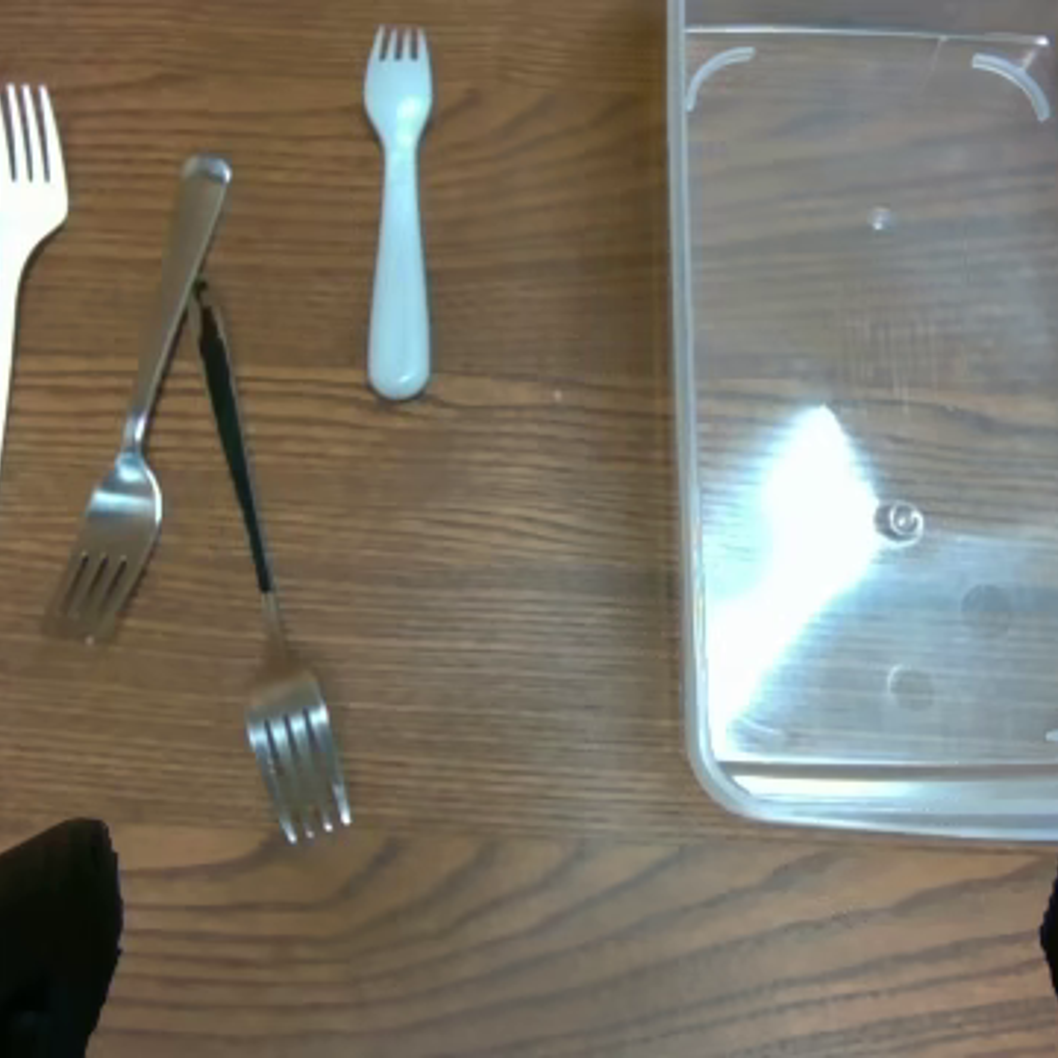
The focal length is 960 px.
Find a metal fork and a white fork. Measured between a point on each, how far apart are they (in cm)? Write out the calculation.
Metal fork: pixel (119, 539), depth ≈ 32.4 cm
White fork: pixel (27, 160), depth ≈ 35.7 cm
Gap across the image ≈ 15.2 cm
Depth gap = 35.7 - 32.4 = 3.3 cm
Straight-line distance = √(gap across the image² + depth gap²) = √(15.2² + 3.3²) = 15.6 cm
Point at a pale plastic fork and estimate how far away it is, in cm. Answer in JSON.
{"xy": [398, 83], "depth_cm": 36.7}
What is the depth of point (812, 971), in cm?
30.2
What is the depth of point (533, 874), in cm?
30.6
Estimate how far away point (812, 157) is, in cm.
37.4
